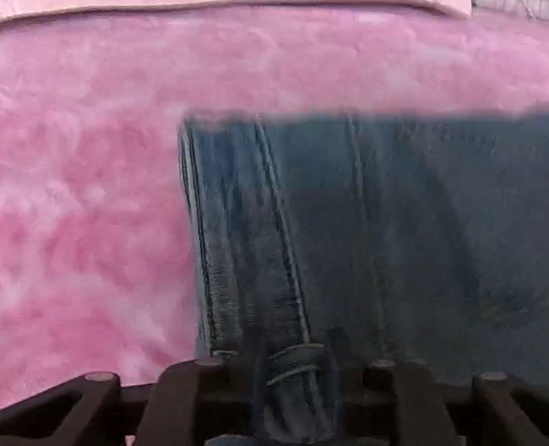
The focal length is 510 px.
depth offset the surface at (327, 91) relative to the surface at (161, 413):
407 mm.
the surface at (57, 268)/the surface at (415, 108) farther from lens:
The surface at (415, 108).
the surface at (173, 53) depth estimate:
553 mm.
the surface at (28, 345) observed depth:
221 mm.
